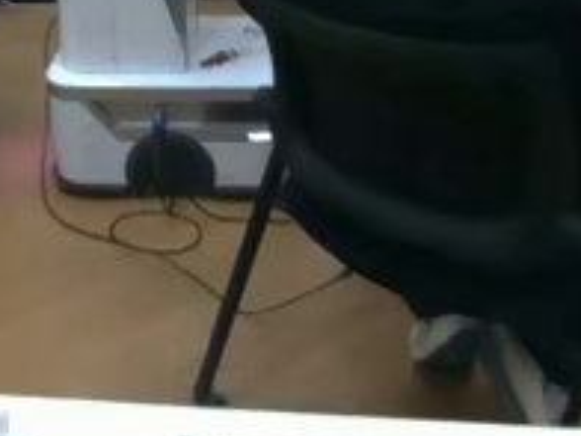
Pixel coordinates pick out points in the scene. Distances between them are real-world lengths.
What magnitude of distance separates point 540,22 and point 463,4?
0.074 meters

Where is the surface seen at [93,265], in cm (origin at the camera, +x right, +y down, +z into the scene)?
(-41.7, 10.0, 198.0)

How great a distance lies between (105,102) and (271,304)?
1.952 feet

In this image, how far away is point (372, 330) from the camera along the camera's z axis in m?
1.843

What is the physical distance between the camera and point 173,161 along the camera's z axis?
6.974 ft

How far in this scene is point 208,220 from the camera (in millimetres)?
2134

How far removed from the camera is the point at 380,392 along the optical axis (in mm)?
1701

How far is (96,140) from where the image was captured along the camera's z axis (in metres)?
2.139

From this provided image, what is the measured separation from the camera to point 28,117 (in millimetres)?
2570

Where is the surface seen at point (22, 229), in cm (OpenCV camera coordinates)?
(-60.2, 2.7, 208.7)

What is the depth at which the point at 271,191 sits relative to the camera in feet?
4.894

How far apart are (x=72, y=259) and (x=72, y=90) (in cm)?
37.9

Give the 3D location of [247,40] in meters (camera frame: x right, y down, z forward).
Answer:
(-0.109, -0.425, 2.298)

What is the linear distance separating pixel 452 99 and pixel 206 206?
3.882 ft

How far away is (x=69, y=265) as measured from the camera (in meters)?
1.977

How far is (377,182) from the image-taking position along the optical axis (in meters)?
1.245
